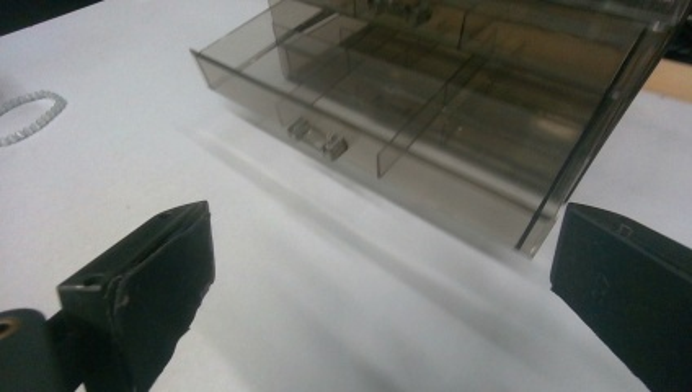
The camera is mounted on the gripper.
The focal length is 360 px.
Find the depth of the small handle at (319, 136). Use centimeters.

Somewhere near 18.5cm.

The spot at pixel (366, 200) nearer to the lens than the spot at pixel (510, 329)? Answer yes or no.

no

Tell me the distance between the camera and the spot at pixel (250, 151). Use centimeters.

Maybe 25.3cm.

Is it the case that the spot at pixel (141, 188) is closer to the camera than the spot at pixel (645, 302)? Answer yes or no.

no

